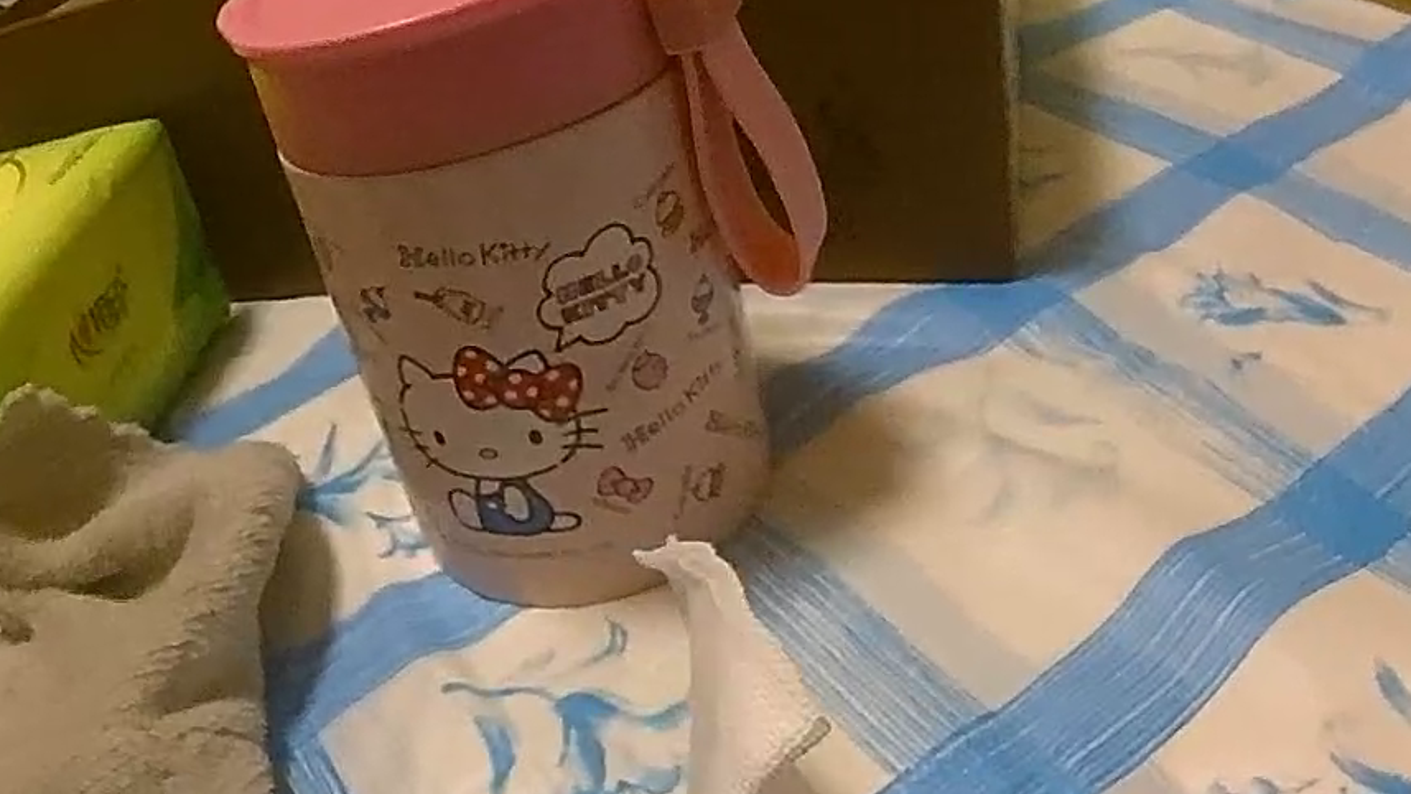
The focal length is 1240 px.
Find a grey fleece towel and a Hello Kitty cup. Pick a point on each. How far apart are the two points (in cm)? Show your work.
Grey fleece towel: at (101, 758), depth ~ 22.5 cm
Hello Kitty cup: at (512, 96), depth ~ 19.5 cm
Difference in the image plane ~ 14.7 cm
Depth difference = 22.5 - 19.5 = 3.0 cm
Distance = sqrt(difference in the image plane**2 + depth difference**2) = sqrt(14.7**2 + 3.0**2) = 15.0 cm
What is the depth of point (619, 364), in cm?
23.5
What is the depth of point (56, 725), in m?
0.249
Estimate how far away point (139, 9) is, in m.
0.318
